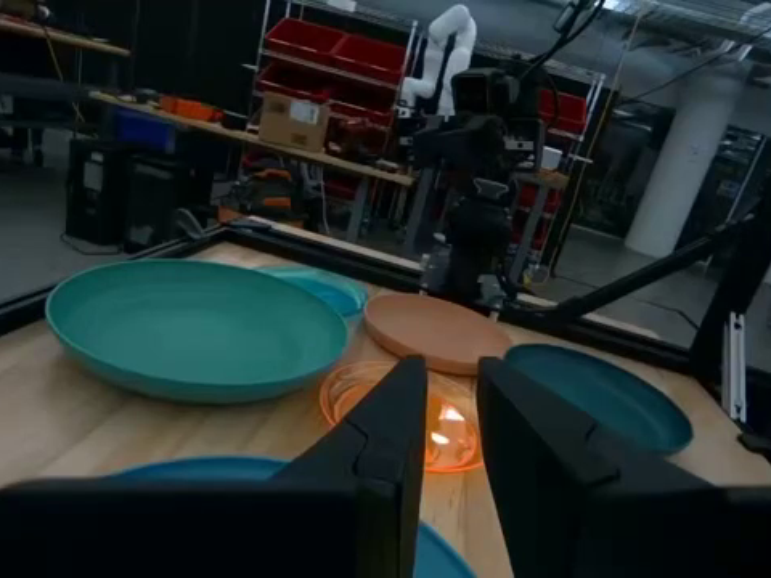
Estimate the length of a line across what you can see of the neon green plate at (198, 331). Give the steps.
True size ≈ 23.5 cm
Opposite edges: (45, 312), (341, 351)
Apparent size = √((341 − 45)² + (351 − 312)²) = 299 px
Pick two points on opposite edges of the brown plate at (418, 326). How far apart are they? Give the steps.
True size ≈ 16.1 cm
Opposite edges: (366, 305), (490, 355)
Apparent size = √((490 − 366)² + (355 − 305)²) = 134 px
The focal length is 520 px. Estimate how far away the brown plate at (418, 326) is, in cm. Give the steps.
Depth = focal length × true size ÷ apparent size = 520 × 16.1 ÷ 134 = 62.5 cm
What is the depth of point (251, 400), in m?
0.39
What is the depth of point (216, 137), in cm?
301.1
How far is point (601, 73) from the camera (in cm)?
442.5
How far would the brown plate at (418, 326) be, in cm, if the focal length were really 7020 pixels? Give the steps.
Depth = focal length × true size ÷ apparent size = 7020 × 16.1 ÷ 134 = 843.4 cm
